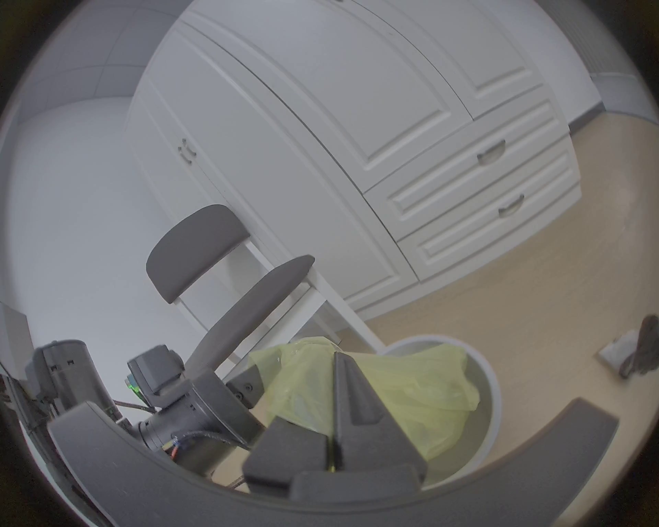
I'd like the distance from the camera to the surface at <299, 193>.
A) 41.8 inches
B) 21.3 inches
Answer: B) 21.3 inches
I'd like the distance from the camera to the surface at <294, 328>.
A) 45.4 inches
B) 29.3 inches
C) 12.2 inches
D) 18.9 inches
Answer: C) 12.2 inches
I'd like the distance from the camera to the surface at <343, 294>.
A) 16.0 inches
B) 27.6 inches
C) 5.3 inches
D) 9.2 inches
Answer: B) 27.6 inches
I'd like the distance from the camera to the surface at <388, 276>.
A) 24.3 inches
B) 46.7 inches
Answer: A) 24.3 inches
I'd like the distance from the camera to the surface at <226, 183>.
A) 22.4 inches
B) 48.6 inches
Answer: A) 22.4 inches
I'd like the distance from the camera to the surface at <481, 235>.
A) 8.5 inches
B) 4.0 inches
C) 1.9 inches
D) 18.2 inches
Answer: D) 18.2 inches
